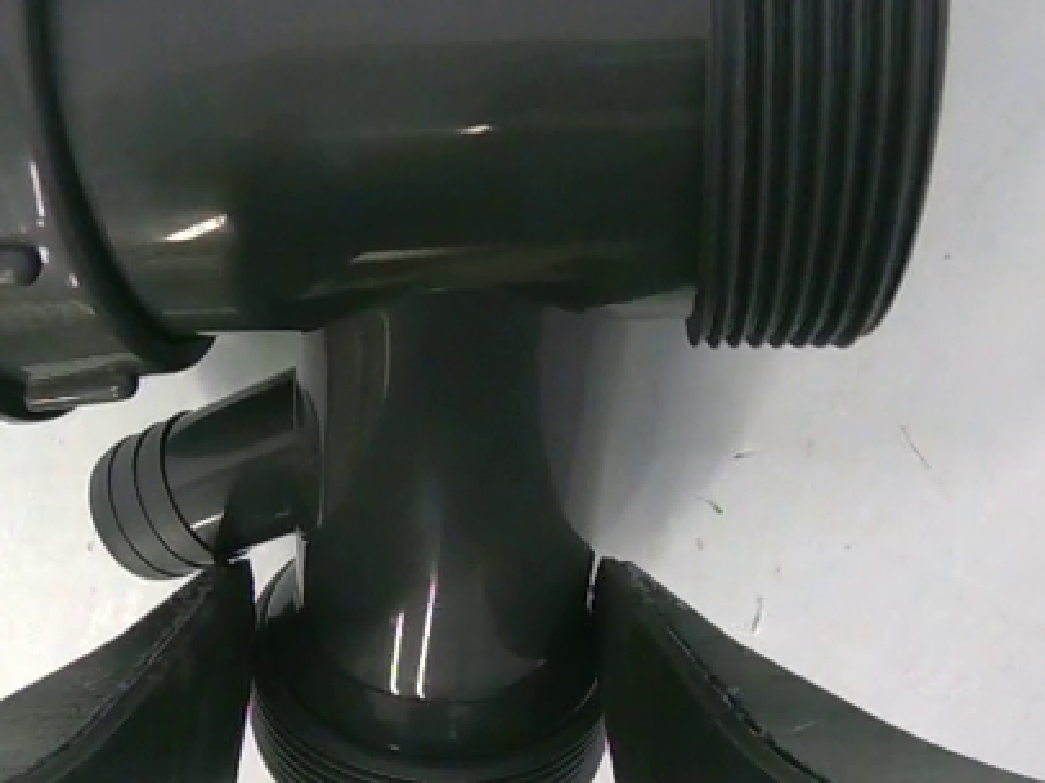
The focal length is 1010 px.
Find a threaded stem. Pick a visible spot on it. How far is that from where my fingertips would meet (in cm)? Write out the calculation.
Where the fingertips would meet: at (416, 567), depth: about 14.9 cm
Threaded stem: at (425, 730), depth: about 12.9 cm
Ahead = object depth - fingertip depth = 12.9 - 14.9 = -2.0 cm
Right of the fingertips: about 0.1 cm
Down from the fingertips: about 1.9 cm
Total distance = sqrt(ahead^2 + right^2 + down^2) = sqrt((-2.0)^2 + 0.1^2 + 1.9^2) = 2.8 cm
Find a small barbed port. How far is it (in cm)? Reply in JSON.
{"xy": [184, 485], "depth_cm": 13.5}
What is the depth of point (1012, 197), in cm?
15.2
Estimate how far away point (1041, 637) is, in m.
0.187
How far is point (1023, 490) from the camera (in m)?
0.174
